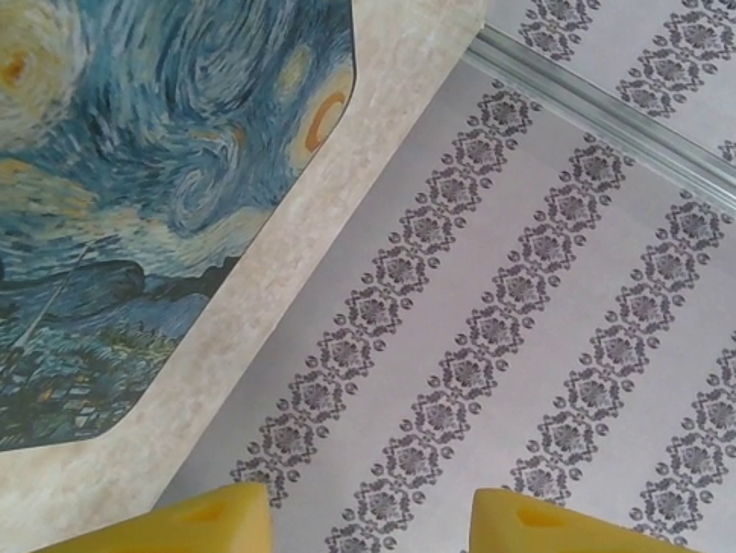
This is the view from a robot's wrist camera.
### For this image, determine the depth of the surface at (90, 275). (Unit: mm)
113

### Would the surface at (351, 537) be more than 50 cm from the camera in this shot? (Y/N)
Y.

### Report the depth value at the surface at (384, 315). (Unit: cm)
71.1

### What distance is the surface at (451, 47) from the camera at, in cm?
61.6

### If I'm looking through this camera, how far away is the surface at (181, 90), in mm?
105

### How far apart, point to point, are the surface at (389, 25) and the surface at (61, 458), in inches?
13.5

